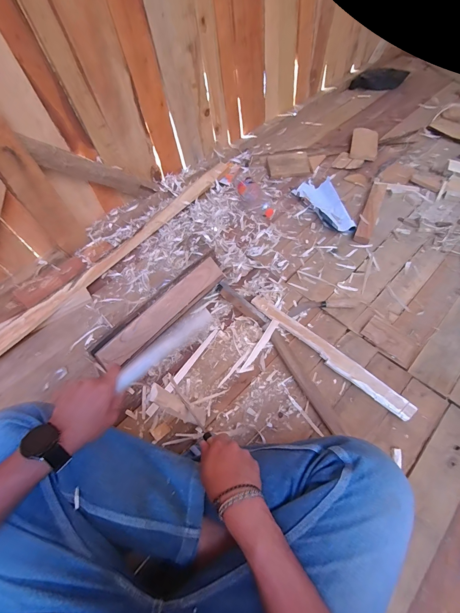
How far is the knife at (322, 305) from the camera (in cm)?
78.6
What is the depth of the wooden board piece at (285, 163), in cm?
108.4
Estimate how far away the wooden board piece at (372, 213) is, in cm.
95.4
